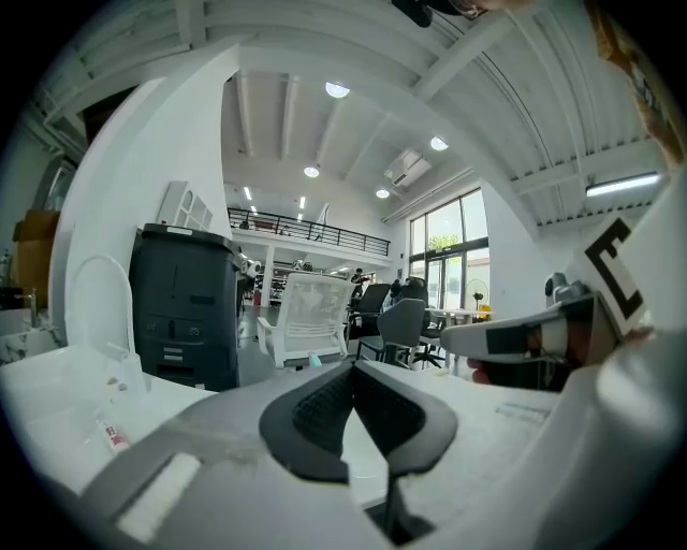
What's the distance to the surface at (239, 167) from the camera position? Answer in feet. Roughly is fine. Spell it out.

Fifteen feet.

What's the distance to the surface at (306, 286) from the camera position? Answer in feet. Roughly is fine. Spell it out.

Three feet.

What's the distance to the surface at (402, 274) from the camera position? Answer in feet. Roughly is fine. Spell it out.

Twenty feet.

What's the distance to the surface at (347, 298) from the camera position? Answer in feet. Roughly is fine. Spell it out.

Three feet.

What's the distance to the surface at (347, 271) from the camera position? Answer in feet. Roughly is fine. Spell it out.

Twenty-one feet.

